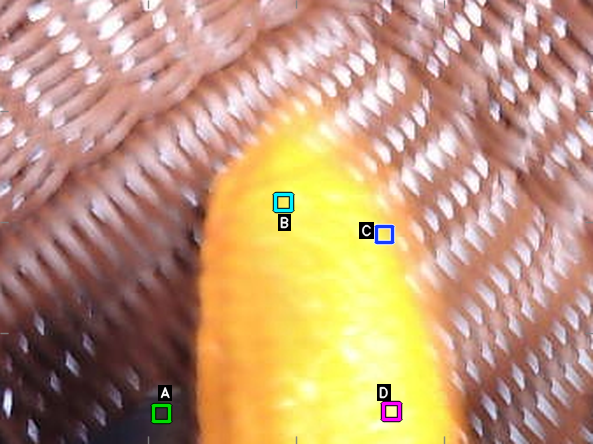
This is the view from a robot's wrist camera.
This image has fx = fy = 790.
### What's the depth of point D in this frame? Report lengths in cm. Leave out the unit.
13.2

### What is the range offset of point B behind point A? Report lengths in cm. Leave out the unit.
6.2

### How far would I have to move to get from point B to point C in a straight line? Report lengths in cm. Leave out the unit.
2.3

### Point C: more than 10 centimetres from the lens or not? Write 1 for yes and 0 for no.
1

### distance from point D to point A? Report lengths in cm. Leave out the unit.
4.8

